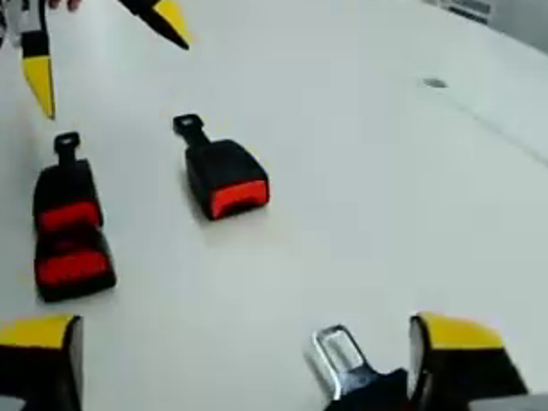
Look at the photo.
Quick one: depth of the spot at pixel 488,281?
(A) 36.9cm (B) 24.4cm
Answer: (B)
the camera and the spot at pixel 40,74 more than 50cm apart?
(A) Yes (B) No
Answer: (B)
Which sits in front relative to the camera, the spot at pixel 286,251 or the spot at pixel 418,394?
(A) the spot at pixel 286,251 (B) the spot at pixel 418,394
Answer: (B)
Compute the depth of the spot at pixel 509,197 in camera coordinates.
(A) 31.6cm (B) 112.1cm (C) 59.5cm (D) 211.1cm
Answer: (A)
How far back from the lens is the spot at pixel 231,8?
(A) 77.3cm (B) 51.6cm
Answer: (A)
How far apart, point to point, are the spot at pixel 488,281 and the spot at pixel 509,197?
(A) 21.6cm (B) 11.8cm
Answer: (B)
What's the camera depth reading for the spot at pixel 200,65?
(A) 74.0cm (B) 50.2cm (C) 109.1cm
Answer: (B)
